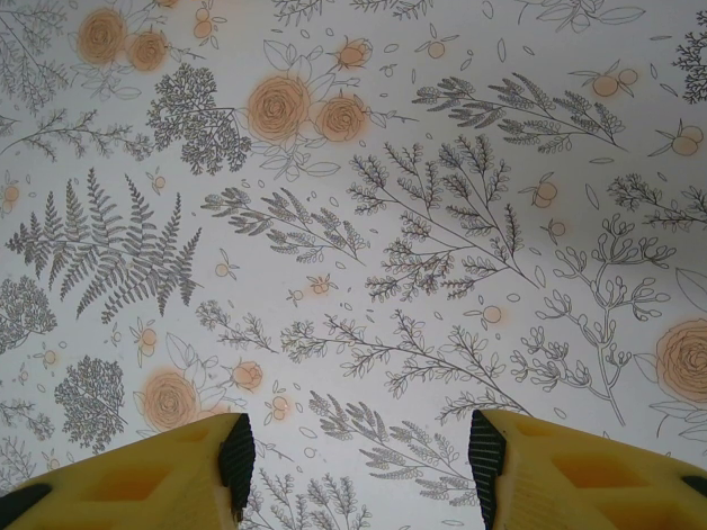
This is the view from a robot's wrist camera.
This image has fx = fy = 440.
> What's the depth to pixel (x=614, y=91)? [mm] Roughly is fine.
219 millimeters.
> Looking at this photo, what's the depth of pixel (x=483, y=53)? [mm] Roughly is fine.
236 millimeters.
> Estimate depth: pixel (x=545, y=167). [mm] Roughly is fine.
226 millimeters.
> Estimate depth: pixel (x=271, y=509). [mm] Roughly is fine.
256 millimeters.
